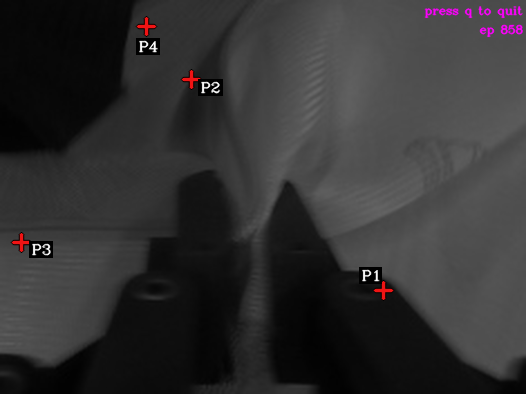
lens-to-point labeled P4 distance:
15 cm.
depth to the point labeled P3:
11 cm.
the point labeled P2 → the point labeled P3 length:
7 cm.
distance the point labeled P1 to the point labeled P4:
12 cm.
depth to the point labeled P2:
15 cm.
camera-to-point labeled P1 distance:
7 cm.
